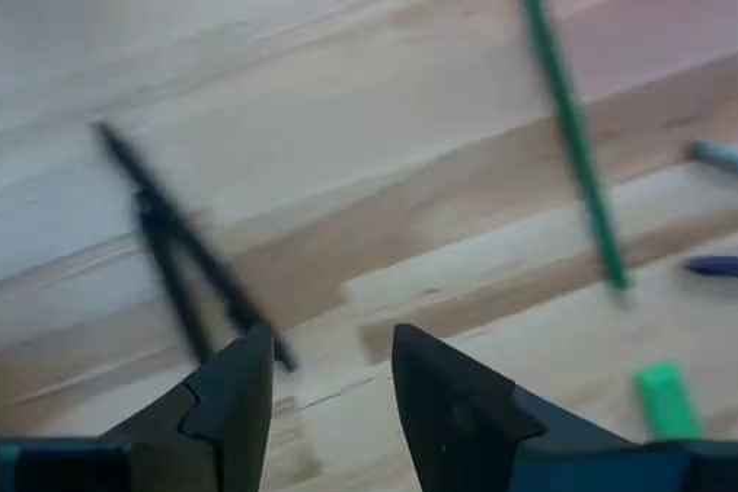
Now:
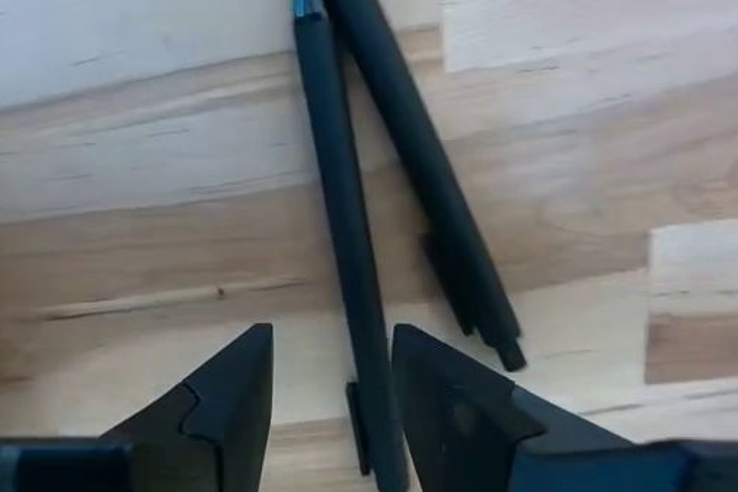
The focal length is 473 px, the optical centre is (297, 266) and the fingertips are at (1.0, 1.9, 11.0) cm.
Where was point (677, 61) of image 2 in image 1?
[327, 202]
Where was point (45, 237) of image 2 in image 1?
[16, 355]
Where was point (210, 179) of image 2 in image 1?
[102, 304]
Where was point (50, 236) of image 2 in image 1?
[18, 353]
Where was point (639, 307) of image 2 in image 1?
[348, 324]
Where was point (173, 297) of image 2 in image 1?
[105, 370]
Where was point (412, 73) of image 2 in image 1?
[201, 232]
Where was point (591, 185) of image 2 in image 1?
[303, 268]
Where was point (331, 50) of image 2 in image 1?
[159, 227]
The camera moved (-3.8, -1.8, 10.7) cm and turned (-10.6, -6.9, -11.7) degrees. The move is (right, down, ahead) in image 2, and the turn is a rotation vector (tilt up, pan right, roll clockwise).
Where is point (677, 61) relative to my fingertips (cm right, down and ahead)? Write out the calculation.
Same point in image 1: (327, 202)
Lens distortion: small
Corrected for the turn = (327, 202) rotated by (10.6, 6.9, 11.7) degrees = (410, 122)
Shift in x = 410 − 677 = -267 px
Pixels from centre = 410 − 297 = 113 px
Depth = (focal length × move right − pixels from centre × move ahead) / shift = (473 × (-3.8) − 113 × 10.7) / (-267) = (-1797.4 − 1209.1) / (-267) = -3006.5 / (-267) = 11.3 cm
Right of the camera ≈ 9.2 cm
Down from the camera ≈ -5.0 cm
Offset = (right, down, depth) − fingertips = (9.2, -5.0, 11.3) − (1.0, 1.9, 11.0) = (8.2, -6.9, 0.3) cm
Between the fingers? no
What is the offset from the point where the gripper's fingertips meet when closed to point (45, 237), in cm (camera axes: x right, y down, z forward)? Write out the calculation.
Same point in image 1: (16, 355)
Lens distortion: too large to triangulate
Depth by eye ≈ 12.8 cm
Right of the camera = (x − centre x) × depth / focal length = (45 − 297) × 12.8 / 473 = -6.8 cm
Down from the camera = (y − centre y) × depth / focal length = (237 − 266) × 12.8 / 473 = -0.8 cm
Offset = (right, down, depth) − fingertips = (-6.8, -0.8, 12.8) − (1.0, 1.9, 11.0) = (-7.8, -2.7, 1.8) cm
Between the fingers? no
